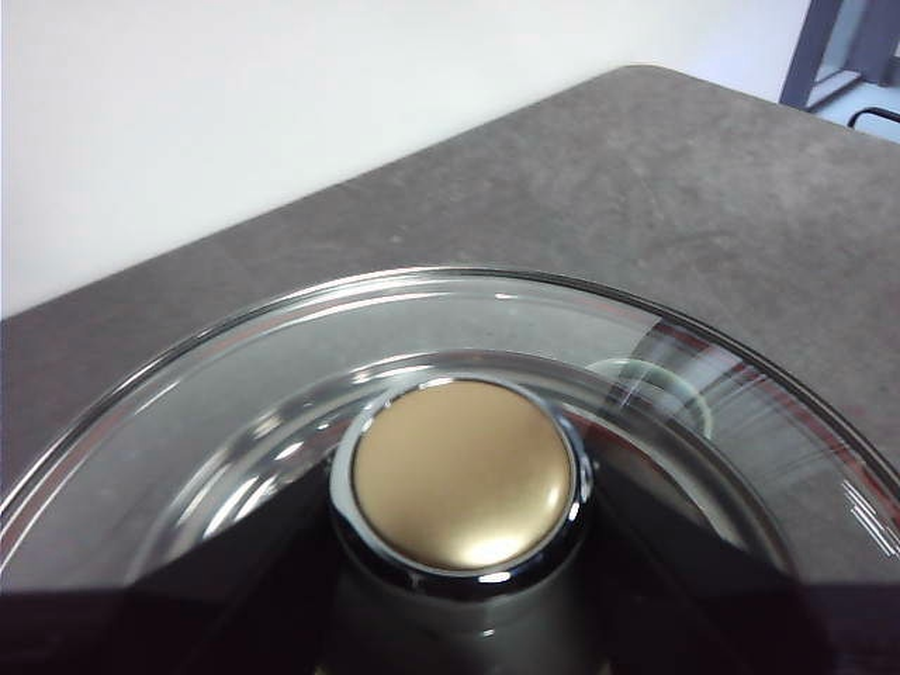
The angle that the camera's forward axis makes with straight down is 48 degrees.
